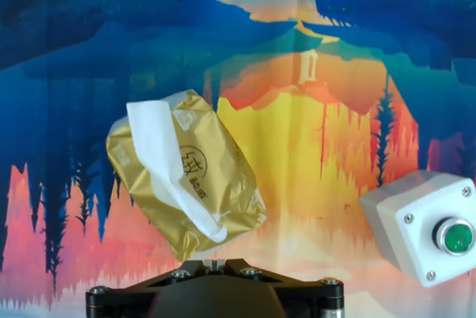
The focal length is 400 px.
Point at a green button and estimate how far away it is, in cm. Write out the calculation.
Pixel: (430, 224)
Endpoints: (409, 174), (452, 278)
Span in the image = √((452 - 409)² + (278 - 174)²) = 113 px
Physical span ≈ 9.7 cm
Distance from the camera = focal length × physical span / span in the image = 400 × 9.7 / 113 = 34.3 cm
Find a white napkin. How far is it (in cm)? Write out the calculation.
Pixel: (163, 159)
Endpoints: (139, 102), (197, 228)
Span in the image = √((197 - 139)² + (228 - 102)²) = 139 px
Physical span ≈ 10.2 cm
Distance from the camera = focal length × physical span / span in the image = 400 × 10.2 / 139 = 29.4 cm
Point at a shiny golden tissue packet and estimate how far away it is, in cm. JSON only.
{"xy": [213, 180], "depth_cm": 31.9}
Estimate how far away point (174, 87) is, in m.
0.37
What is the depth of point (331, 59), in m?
0.37
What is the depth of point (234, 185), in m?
0.33
